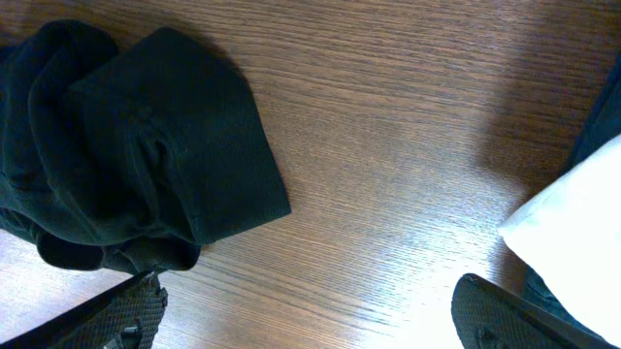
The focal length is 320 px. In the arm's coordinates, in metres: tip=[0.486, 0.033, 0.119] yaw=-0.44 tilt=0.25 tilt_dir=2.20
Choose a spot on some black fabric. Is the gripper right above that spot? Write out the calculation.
Black fabric: pixel (141, 177)
Where the gripper would land: (349, 169)
Gap right in the picture ≈ -0.125 m
Gap up in the picture ≈ 0.000 m
Picture right, in the arm's axes = (cos(yaw), sin(yaw)) = (cos(-0.44), sin(-0.44)) = (0.905, -0.426)
Picture up, in the arm's axes = (-sin(yaw), cos(yaw)) = (0.426, 0.905)
Move = gap right × picture right + gap up × picture up = -0.125 × (0.905, -0.426) + 0.000 × (0.426, 0.905) = (-0.113, 0.053) m
Goal = tip + move = (0.486, 0.033) + (-0.113, 0.053) = (0.373, 0.086) m
Length of the move = √((-0.113)² + 0.053²) = 0.125 m
Lined up (within 0.02 m)? 0.125 ≥ 0.02, so no
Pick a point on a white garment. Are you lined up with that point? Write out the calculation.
White garment: pixel (561, 232)
Where the gripper would land: (349, 169)
Gap right in the picture ≈ 0.102 m
Gap up in the picture ≈ -0.007 m
Picture right, in the arm's axes = (cos(yaw), sin(yaw)) = (cos(-0.44), sin(-0.44)) = (0.905, -0.426)
Picture up, in the arm's axes = (-sin(yaw), cos(yaw)) = (0.426, 0.905)
Move = gap right × picture right + gap up × picture up = 0.102 × (0.905, -0.426) + (-0.007) × (0.426, 0.905) = (0.089, -0.050) m
Goal = tip + move = (0.486, 0.033) + (0.089, -0.050) = (0.575, -0.017) m
Length of the move = √(0.089² + (-0.050)²) = 0.102 m
Lined up (within 0.02 m)? 0.102 ≥ 0.02, so no
